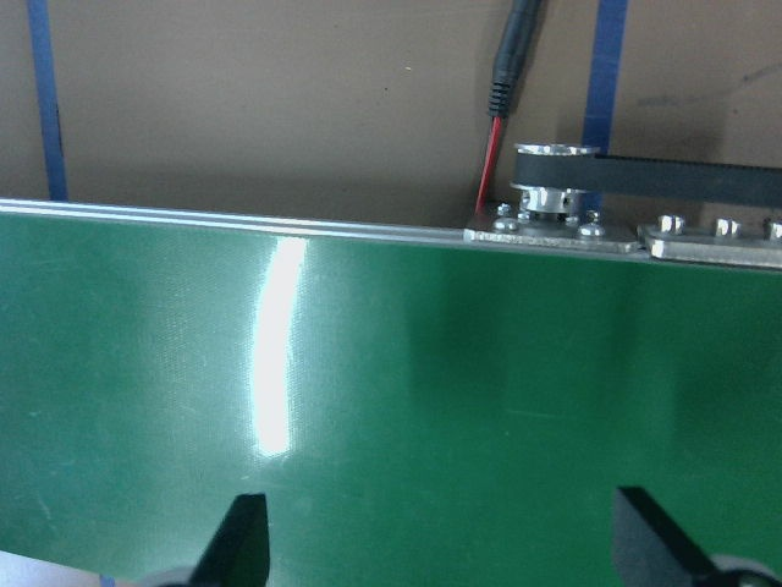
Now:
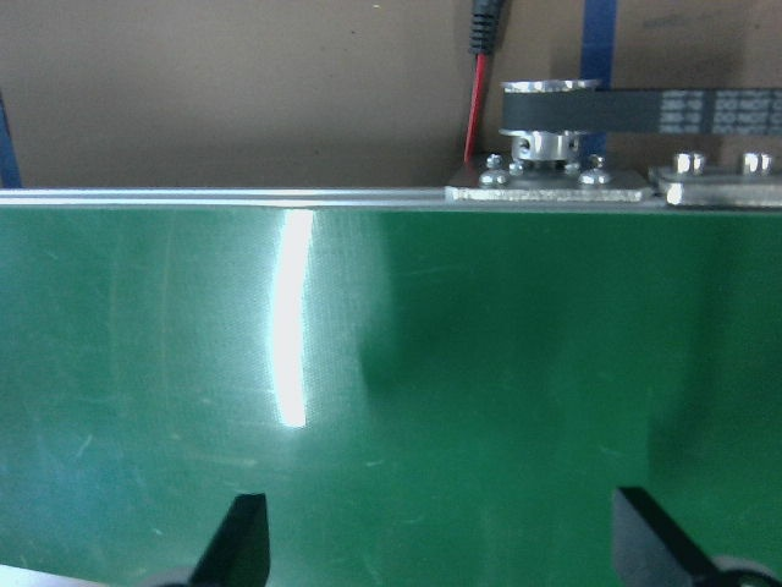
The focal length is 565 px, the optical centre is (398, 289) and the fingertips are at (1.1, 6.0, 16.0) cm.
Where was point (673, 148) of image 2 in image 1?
[659, 209]
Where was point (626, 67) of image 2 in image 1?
[621, 137]
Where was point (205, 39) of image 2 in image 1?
[251, 85]
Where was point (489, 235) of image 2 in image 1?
[499, 272]
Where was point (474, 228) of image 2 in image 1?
[485, 265]
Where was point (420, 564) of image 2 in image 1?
[408, 564]
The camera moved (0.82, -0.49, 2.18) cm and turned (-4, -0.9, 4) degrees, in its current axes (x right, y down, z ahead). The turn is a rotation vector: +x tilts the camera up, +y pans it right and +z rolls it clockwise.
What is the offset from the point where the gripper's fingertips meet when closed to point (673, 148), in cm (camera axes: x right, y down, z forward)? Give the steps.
Match in image 1: (659, 209)
Lens distortion: small
Corrected for the turn = (659, 209) rotated by (4, 0.9, -4) degrees = (666, 149)
Disparity in x = 666 - 673 = -7 px, too small to triangulate
Depth by eye ≈ 19.1 cm
Right of the camera = (x - centre x) × depth / focal length = (673 - 398) × 19.1 / 565 = 9.3 cm
Down from the camera = (y - centre y) × depth / focal length = (148 - 289) × 19.1 / 565 = -4.8 cm
From the fingertips = (right, down, depth) - fingertips = (9.3, -4.8, 19.1) - (1.1, 6.0, 16.0) = (8.2, -10.8, 3.1) cm
If I closed now, would that point be between the fingertips? no
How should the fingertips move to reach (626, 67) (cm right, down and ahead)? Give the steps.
Match in image 1: (621, 137)
Lens distortion: small
Corrected for the turn = (621, 137) rotated by (4, 0.9, -4) degrees = (624, 77)
Disparity in y = 77 - 67 = 10 px
Pixels from centre = 77 - 289 = -212 px
Depth = (focal length × move down - pixels from centre × move ahead) / disparity = (565 × (-0.49) - (-212) × 2.18) / 10 = (-276.85 - (-462.16)) / 10 = 185.31 / 10 = 18.5 cm
Right of the camera = (x - centre x) × depth / focal length = (626 - 398) × 18.5 / 565 = 7.5 cm
Down from the camera = (y - centre y) × depth / focal length = (67 - 289) × 18.5 / 565 = -7.3 cm
From the fingertips = (right, down, depth) - fingertips = (7.5, -7.3, 18.5) - (1.1, 6.0, 16.0) = (6.4, -13.3, 2.5) cm
If I closed now, would that point be between the fingertips? no
